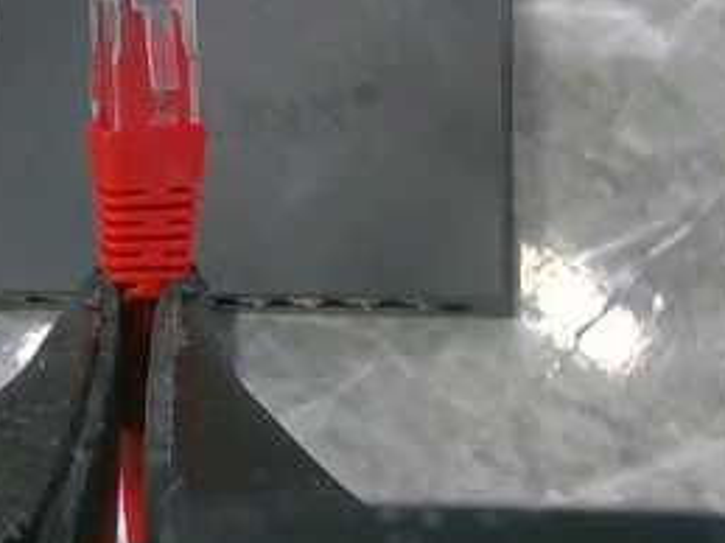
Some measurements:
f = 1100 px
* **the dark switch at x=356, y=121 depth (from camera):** 29.1 cm
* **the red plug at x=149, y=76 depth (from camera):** 12.9 cm
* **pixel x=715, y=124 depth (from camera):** 29.7 cm
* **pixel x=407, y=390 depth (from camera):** 29.7 cm
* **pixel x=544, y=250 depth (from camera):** 29.8 cm
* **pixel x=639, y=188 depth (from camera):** 29.7 cm
